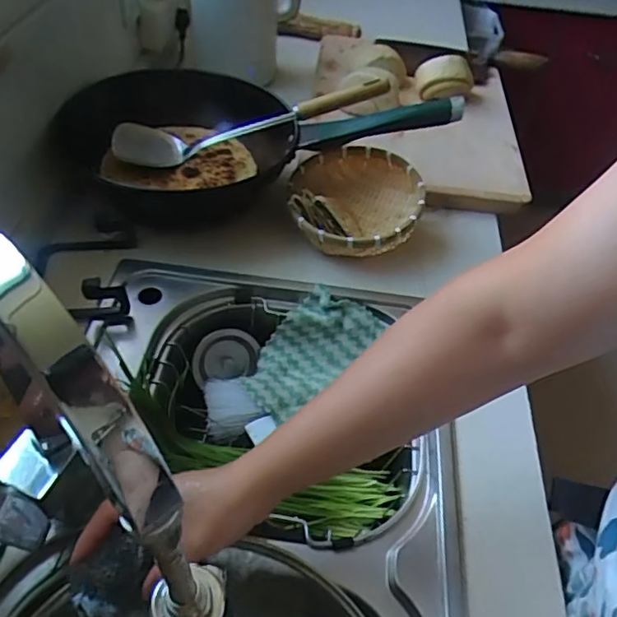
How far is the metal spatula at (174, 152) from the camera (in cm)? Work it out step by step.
Endpoints: (111, 141), (386, 92)
Physical size ~ 38.2 cm
Apparent size = sqrt((386 - 111)**2 + (141 - 92)**2) = 279 px
Focal length ~ 570 px
Distance = focal length * physical size / apparent size = 570 * 38.2 / 279 = 78.0 cm
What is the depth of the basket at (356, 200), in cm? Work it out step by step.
Endpoints: (287, 201), (425, 201)
Physical size ~ 18.2 cm
Apparent size = 425 - 287 = 138 px
Distance = focal length * physical size / apparent size = 570 * 18.2 / 138 = 75.2 cm
